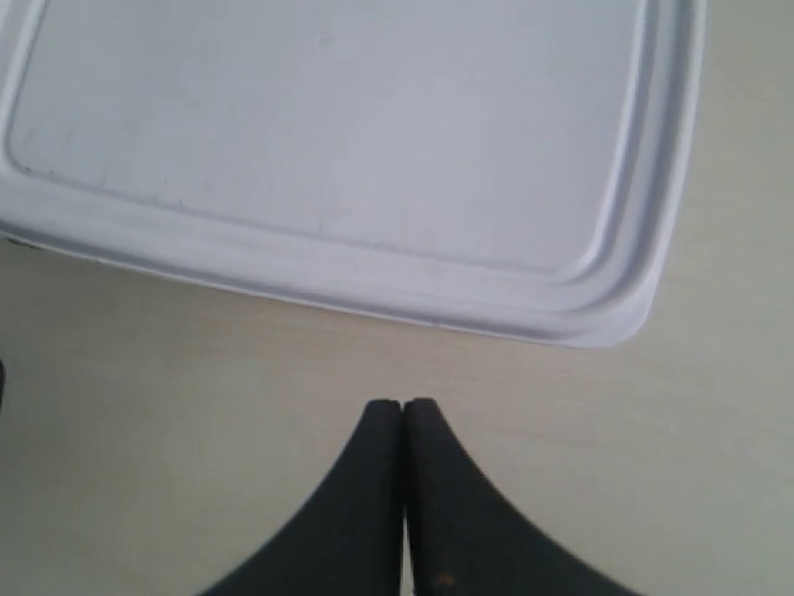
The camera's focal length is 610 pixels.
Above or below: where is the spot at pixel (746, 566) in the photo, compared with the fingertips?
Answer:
below
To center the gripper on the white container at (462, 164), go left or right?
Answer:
right
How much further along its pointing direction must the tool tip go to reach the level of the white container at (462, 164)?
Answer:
approximately 0.056 metres
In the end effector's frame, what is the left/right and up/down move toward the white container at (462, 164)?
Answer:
right 0.016 metres, up 0.045 metres
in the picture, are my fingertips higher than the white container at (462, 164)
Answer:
no
